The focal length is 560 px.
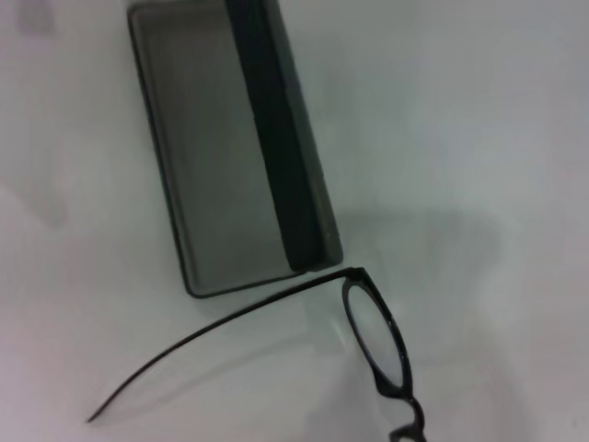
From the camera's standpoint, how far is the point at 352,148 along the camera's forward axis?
1.116 ft

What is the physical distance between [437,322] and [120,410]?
0.18 metres

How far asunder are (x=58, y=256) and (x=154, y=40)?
0.425 ft

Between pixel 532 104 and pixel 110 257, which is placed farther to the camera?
pixel 532 104

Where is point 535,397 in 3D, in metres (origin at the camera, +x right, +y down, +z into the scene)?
(0.146, 0.109, 0.350)

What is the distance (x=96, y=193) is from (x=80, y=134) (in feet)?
0.11

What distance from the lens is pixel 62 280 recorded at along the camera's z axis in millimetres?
285

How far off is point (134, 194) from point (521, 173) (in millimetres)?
247

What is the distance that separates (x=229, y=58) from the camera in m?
0.33

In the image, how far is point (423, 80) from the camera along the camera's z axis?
36.4 centimetres

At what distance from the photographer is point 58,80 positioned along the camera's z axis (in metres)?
0.30

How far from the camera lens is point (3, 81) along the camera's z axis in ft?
0.95

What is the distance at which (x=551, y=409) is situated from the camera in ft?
1.16

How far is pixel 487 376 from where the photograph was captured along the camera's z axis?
1.121ft

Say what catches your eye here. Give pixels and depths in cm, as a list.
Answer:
- case (230, 138): 31.9 cm

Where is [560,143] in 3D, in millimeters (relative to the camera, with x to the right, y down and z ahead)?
(179, -54, 386)

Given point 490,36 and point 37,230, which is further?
point 490,36

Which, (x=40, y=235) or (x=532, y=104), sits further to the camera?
(x=532, y=104)
